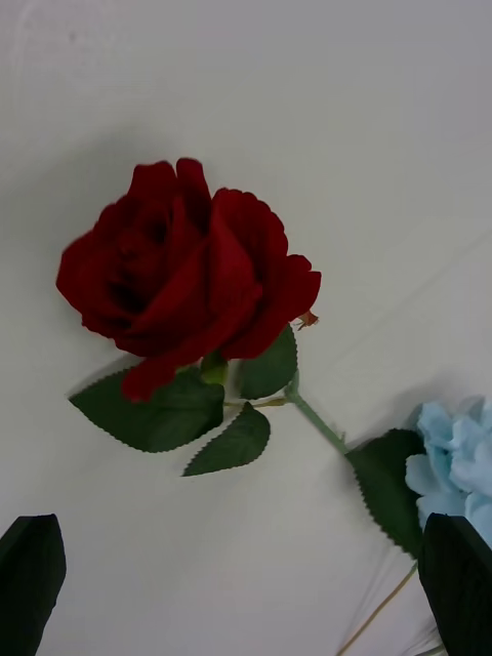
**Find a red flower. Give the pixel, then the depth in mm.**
(183, 272), 125 mm

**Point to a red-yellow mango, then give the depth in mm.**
Not in view

